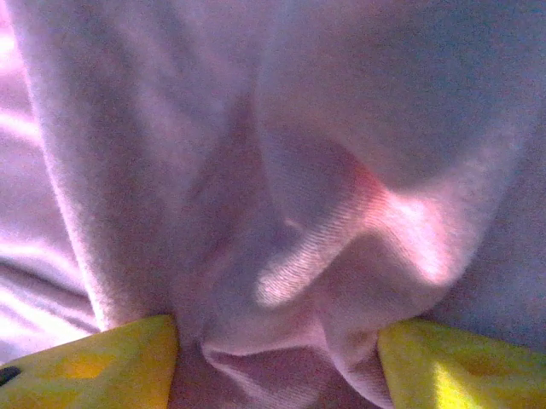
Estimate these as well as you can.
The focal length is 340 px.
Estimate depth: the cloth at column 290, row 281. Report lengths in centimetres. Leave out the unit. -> 7.9
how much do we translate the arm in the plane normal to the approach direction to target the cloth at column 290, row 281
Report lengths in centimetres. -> right by 0.2 and up by 2.2
